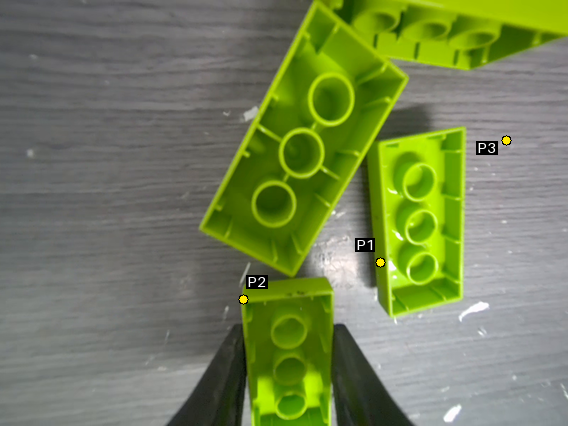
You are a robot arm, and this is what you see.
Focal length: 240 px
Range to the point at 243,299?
Around 3.1 in.
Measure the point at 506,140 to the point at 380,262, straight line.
Around 2.8 in.
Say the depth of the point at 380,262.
Around 3.7 in.
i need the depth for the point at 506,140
Around 3.8 in.
